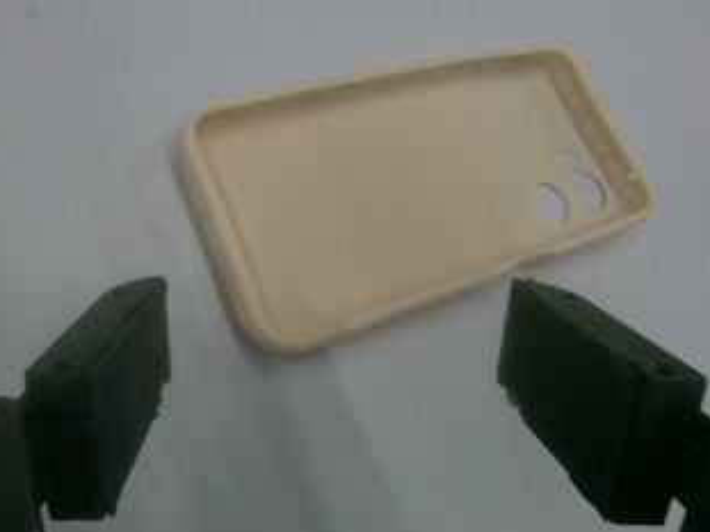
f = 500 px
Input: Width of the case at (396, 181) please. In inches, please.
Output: 3.3 inches.
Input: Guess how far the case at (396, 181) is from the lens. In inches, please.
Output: 6.9 inches.
